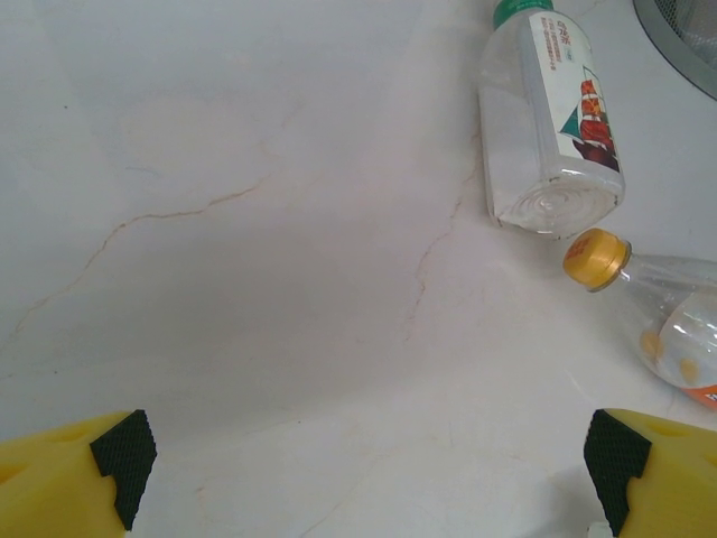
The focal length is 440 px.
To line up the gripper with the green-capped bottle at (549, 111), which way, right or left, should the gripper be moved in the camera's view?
Right.
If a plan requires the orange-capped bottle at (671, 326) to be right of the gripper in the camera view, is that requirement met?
Yes.
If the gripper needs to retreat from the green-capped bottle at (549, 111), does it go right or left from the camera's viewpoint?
Left.
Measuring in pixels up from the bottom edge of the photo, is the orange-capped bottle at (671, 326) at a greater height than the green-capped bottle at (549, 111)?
No.
